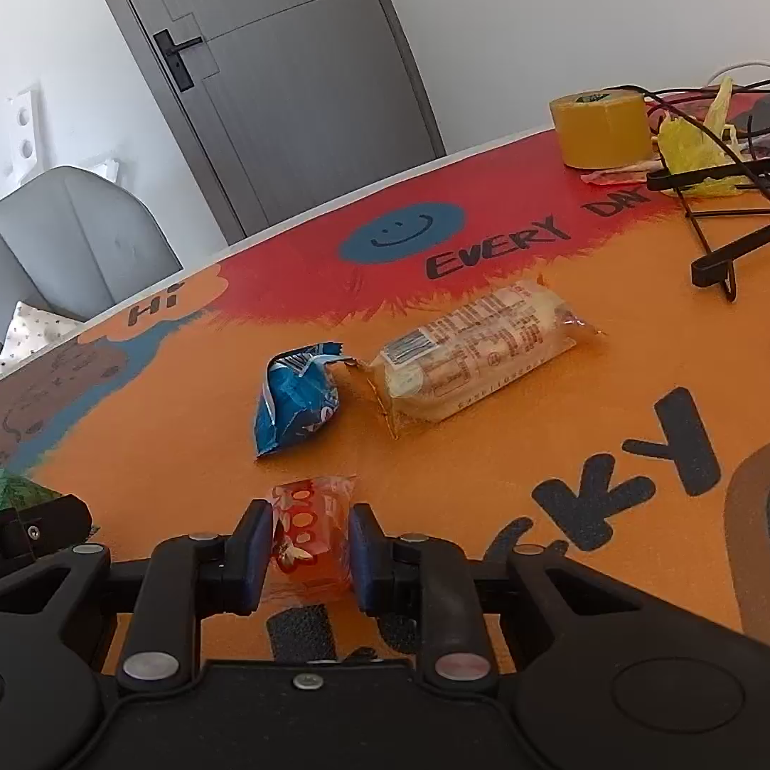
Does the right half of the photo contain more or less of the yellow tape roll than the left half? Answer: more
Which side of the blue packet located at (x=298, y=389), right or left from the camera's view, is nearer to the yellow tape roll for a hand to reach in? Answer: right
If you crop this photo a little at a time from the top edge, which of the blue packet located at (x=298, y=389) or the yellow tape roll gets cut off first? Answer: the yellow tape roll
